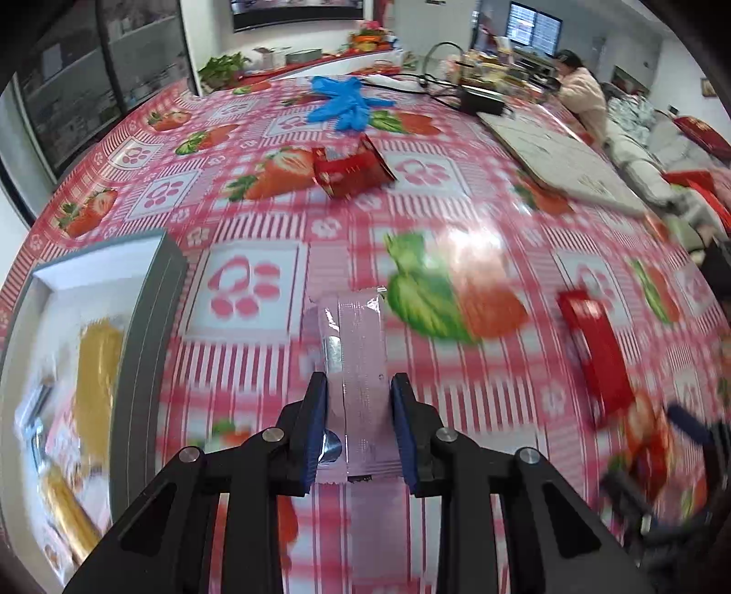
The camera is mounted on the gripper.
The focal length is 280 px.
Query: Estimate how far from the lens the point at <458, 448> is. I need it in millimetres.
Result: Its depth is about 69 mm.
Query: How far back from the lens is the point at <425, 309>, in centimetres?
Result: Its depth is about 14.6 cm.
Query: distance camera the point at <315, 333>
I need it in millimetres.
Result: Around 139 mm.
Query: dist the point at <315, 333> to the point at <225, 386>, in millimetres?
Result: About 53 mm apart.
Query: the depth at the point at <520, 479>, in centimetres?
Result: The camera is 5.6 cm from the point at <520, 479>.
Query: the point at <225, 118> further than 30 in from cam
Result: Nope.
